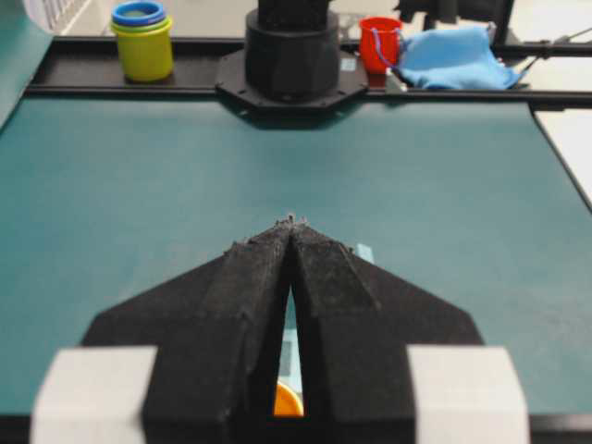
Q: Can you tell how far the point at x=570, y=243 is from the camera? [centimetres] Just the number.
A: 41.2
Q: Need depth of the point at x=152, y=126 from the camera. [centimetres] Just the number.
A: 54.0
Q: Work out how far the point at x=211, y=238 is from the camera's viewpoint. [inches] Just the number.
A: 16.1
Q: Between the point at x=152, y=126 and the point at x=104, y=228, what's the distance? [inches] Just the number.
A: 6.1
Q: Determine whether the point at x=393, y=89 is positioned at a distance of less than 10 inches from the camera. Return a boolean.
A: false
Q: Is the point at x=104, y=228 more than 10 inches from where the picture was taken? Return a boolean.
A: true
